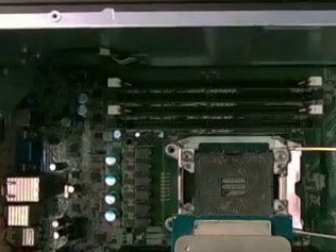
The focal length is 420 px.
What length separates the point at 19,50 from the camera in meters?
0.263

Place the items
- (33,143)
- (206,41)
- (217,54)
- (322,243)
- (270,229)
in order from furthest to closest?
(33,143), (322,243), (217,54), (206,41), (270,229)

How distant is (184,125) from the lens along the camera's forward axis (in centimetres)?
32.2

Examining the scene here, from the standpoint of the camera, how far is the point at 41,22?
0.182 meters

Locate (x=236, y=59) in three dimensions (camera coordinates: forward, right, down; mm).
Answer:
(301, 50, -48)

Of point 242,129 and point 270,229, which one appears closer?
point 270,229

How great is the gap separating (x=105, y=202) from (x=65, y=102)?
3.26 inches

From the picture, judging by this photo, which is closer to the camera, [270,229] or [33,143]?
[270,229]

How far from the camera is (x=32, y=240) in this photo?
0.318 m

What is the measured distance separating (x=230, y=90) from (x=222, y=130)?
0.031 meters

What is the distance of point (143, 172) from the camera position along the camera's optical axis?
320mm

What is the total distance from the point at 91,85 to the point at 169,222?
12.0 centimetres

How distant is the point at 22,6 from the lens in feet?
0.601

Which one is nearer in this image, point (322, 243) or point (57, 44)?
point (57, 44)

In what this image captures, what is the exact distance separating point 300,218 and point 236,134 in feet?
0.255

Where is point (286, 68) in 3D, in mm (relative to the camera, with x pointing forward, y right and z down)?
(313, 90, -44)

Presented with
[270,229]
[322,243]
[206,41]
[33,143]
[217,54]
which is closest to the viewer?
[270,229]

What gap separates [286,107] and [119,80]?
0.126 m

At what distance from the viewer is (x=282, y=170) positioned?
0.308 metres

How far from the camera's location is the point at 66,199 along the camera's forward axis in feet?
1.086

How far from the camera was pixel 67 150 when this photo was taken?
33.3 cm

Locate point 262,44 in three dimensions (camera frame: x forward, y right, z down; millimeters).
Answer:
(252, 58, -50)

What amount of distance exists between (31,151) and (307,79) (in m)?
0.214
